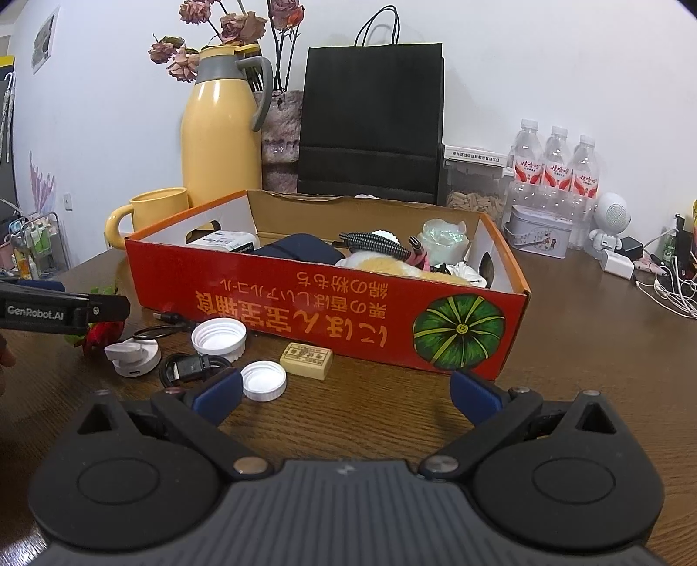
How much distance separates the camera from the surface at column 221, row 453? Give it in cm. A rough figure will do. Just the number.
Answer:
6
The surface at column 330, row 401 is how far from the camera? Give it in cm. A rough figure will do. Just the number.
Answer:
19
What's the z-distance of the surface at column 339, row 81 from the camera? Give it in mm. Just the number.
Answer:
487
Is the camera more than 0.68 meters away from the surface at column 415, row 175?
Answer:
no
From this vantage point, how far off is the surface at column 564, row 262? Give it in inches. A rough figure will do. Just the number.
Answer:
18
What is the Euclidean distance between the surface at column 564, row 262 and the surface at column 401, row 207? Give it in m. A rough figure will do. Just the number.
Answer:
0.30
